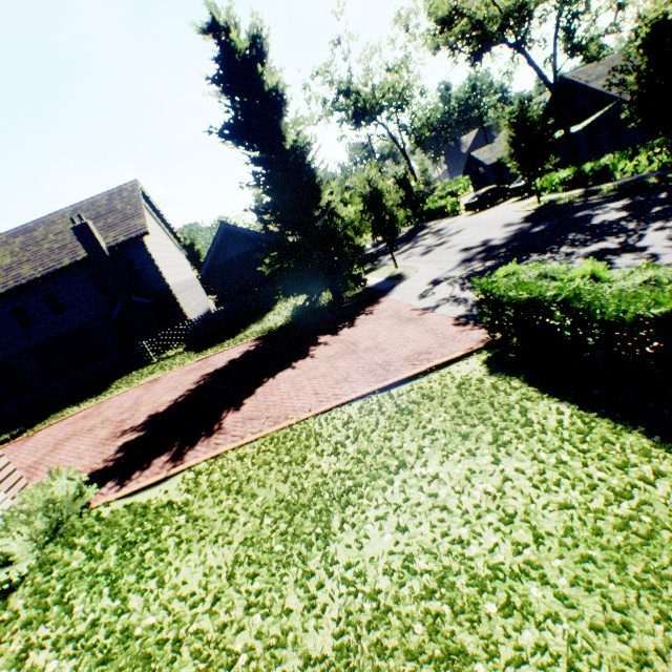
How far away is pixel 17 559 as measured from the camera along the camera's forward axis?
5164mm

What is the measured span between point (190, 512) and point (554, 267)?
8.25 metres

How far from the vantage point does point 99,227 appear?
2209 centimetres

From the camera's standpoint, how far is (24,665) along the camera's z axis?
353 centimetres

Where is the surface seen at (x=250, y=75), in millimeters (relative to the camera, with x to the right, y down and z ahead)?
(-3810, -11618, 14961)

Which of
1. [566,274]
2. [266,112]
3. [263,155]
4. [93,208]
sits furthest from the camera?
[93,208]

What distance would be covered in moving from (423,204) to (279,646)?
4993 centimetres

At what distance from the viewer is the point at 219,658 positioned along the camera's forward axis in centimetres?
342

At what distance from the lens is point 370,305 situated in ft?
54.6

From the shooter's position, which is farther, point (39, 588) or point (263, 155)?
point (263, 155)

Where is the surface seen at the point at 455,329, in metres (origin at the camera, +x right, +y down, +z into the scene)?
(3.69, -0.21, 10.41)

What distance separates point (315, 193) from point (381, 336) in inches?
352

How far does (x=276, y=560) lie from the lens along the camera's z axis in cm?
439

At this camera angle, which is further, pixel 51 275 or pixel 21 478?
pixel 51 275

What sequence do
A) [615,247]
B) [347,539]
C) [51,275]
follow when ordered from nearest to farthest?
[347,539]
[615,247]
[51,275]

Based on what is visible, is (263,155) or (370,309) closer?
(370,309)

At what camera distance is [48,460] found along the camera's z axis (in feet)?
35.6

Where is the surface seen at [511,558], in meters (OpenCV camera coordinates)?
(1.87, 2.36, 3.57)

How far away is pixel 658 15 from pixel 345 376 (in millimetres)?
18264

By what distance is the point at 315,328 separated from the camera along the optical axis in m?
15.6

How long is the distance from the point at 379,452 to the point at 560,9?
2320cm

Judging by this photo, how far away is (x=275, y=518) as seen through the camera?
5.03 m

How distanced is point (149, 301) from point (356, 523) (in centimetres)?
2137
